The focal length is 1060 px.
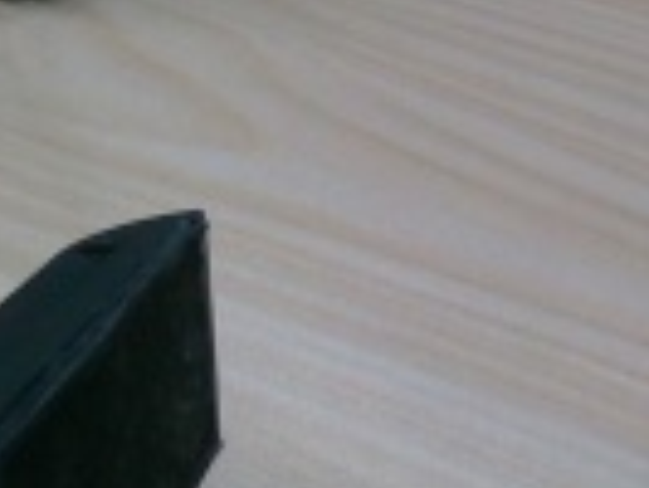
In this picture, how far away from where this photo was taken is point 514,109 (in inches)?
8.05

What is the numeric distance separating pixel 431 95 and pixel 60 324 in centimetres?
14.2

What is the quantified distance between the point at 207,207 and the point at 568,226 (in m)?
0.062

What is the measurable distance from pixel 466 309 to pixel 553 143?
0.046 m

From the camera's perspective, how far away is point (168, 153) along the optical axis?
0.199 meters

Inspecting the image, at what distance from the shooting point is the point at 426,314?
0.168 meters

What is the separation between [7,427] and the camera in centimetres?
6.6

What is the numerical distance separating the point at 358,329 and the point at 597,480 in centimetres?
4.4

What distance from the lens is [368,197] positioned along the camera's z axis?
188mm

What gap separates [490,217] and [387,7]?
6.9cm

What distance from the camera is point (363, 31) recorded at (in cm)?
22.5

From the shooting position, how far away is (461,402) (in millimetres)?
155

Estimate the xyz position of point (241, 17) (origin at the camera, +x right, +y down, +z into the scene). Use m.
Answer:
(-0.017, -0.048, 0.230)

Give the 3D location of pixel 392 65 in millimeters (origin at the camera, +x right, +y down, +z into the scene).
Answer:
(15, -36, 216)

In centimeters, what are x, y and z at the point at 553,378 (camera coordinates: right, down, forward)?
(3.5, 2.0, 15.7)

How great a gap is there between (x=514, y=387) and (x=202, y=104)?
8.7cm

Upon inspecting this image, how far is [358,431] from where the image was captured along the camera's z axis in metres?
0.153

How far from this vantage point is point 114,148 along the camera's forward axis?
0.656 feet
